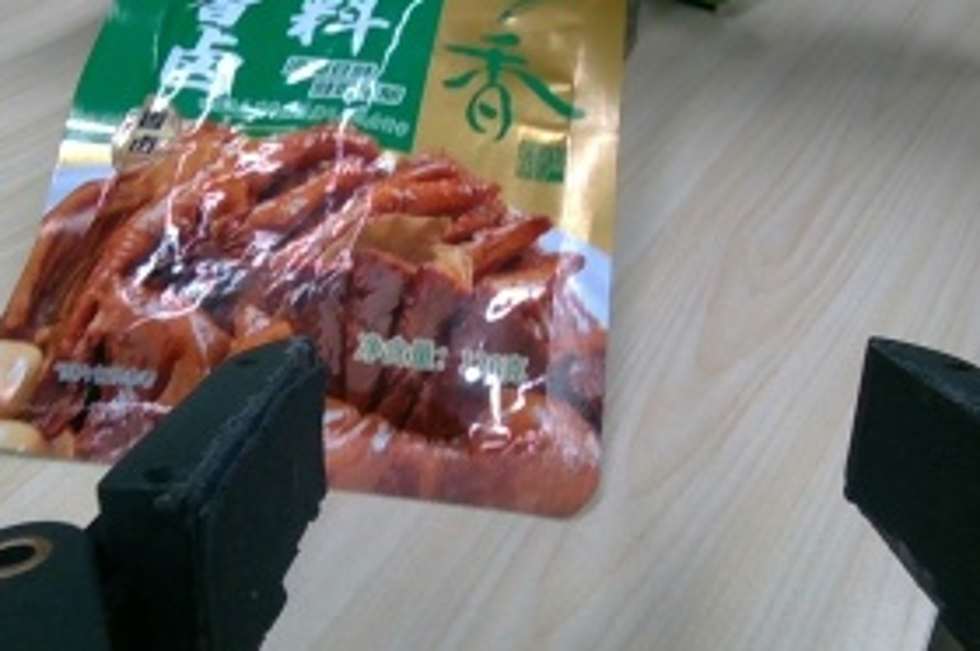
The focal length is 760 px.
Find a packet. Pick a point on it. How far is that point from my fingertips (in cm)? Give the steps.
Where the fingertips would meet: at (586, 386), depth ≈ 11.4 cm
Packet: at (334, 180), depth ≈ 20.6 cm
Forward = object depth − fingertip depth = 20.6 − 11.4 = 9.2 cm
Right of the fingertips ≈ -6.0 cm
Down from the fingertips ≈ -5.0 cm
Total distance = √(forward² + right² + down²) = √(9.2² + (-6.0)² + (-5.0)²) = 12.1 cm
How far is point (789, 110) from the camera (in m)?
0.290
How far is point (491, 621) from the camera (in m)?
0.162
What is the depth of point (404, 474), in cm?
18.1
